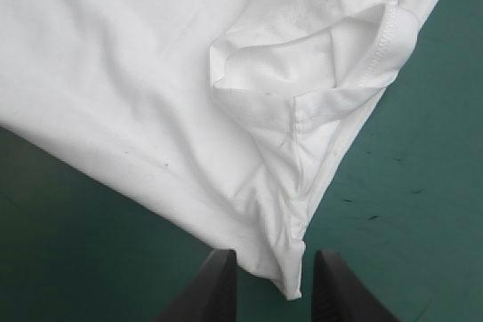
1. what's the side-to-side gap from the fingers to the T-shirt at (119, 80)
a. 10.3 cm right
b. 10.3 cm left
b
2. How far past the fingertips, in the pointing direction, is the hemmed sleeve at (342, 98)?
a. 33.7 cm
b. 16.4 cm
b
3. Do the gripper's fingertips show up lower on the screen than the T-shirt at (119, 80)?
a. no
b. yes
b
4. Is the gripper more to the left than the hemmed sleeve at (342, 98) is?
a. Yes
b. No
a
